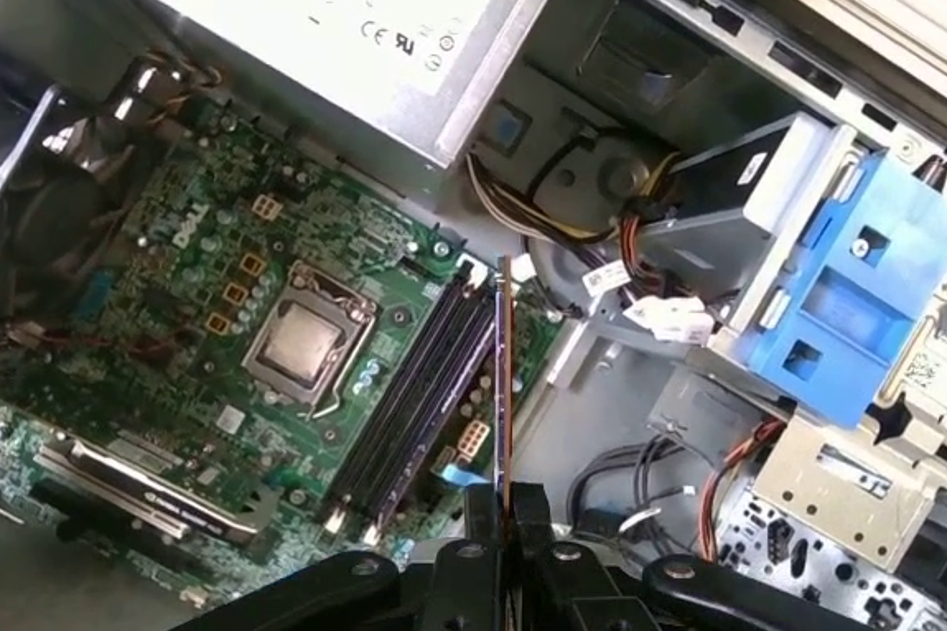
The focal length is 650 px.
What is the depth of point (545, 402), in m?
0.380
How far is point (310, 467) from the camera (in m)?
0.359
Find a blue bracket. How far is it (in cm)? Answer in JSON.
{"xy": [877, 251], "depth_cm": 21.3}
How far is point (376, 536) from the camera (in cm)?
33.8
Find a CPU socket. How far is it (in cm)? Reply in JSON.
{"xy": [317, 325], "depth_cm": 35.0}
